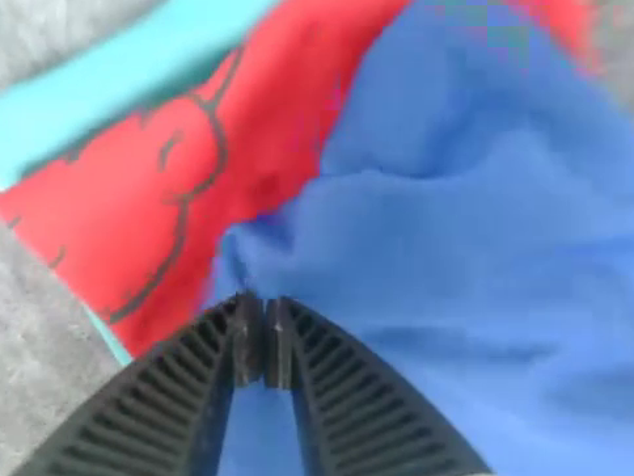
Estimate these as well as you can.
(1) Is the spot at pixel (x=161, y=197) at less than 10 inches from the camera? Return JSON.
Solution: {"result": true}
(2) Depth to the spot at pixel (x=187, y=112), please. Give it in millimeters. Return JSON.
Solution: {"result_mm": 143}
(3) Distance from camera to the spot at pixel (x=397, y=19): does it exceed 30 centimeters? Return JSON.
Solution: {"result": false}
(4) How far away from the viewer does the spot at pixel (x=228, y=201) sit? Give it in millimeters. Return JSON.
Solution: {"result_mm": 151}
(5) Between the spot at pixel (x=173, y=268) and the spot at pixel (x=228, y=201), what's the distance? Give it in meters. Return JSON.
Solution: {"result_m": 0.024}
